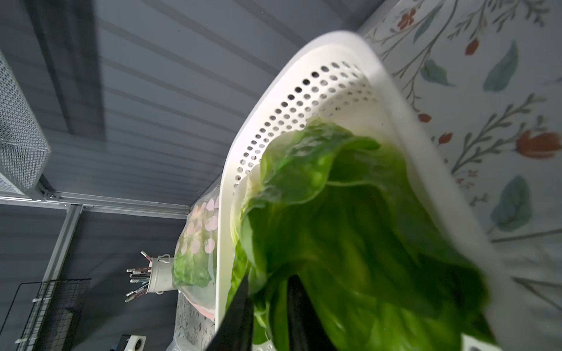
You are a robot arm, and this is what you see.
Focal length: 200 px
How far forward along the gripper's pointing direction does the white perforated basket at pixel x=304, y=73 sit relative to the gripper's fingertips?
Approx. 13.7 cm

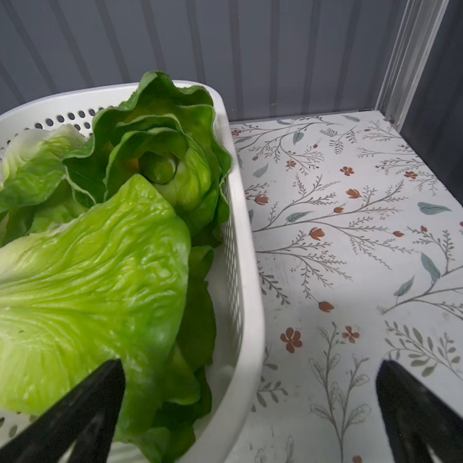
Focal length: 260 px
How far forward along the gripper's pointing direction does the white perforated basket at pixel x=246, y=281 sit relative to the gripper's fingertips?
Approx. 4.6 cm

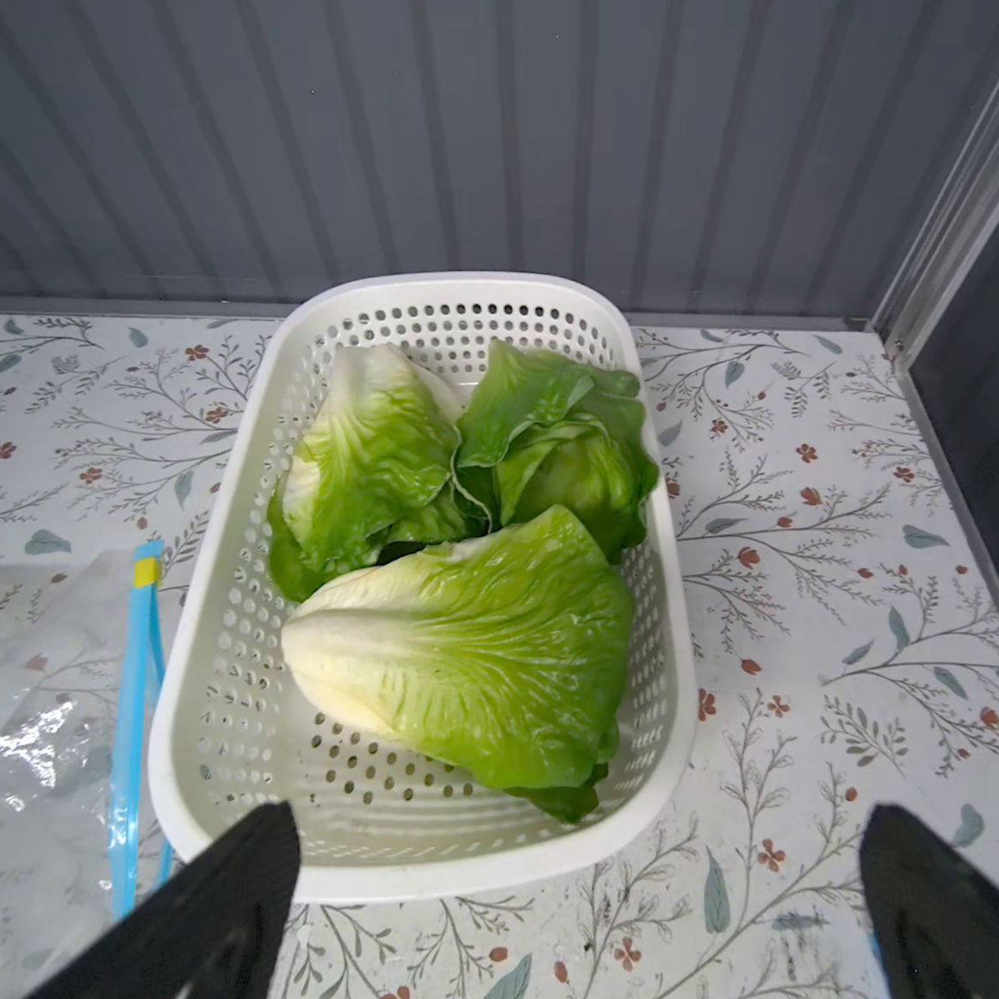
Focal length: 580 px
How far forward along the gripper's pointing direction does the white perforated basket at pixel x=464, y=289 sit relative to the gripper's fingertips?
Approx. 37.1 cm

